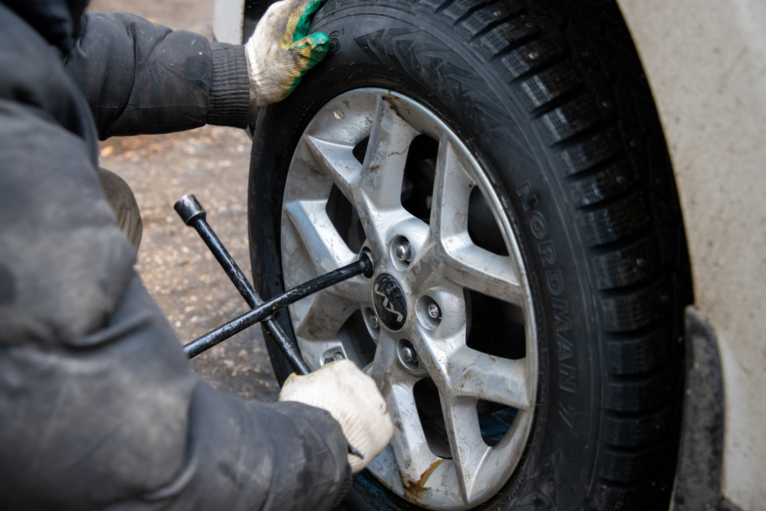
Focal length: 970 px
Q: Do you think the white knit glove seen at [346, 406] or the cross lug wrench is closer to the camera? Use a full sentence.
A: Of the white knit glove seen at [346, 406] and the cross lug wrench, the shallower in depth is the white knit glove.
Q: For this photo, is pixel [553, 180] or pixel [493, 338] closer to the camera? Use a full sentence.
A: In the comparison between pixel [553, 180] and pixel [493, 338], the closer to the camera is pixel [553, 180].
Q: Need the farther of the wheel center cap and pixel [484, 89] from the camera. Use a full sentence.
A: Of the wheel center cap and pixel [484, 89], the one farther from the camera is the wheel center cap.
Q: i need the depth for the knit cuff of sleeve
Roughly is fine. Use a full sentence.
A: Relative to the camera, the knit cuff of sleeve sits at a depth of 1061 mm.
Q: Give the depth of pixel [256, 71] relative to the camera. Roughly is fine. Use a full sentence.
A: Along the camera's viewing axis, pixel [256, 71] is 1046 mm out.
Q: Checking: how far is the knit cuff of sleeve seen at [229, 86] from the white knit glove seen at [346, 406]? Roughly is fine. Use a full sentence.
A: A straight line from the knit cuff of sleeve seen at [229, 86] to the white knit glove seen at [346, 406] would be 400 mm long.
